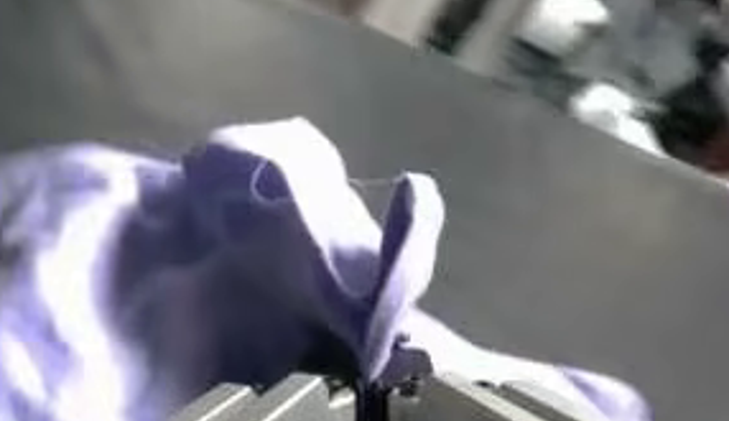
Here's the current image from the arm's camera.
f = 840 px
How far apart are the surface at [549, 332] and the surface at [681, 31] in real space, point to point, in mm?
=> 4144 millimetres.
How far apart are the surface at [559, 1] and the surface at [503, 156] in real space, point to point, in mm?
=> 2506 millimetres.
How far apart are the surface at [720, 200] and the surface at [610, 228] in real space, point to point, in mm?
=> 194 millimetres.
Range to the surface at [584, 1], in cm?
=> 299.1 centimetres.
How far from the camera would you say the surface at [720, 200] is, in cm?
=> 73.6 centimetres.
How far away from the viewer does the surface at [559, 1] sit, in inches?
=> 115.0 inches.
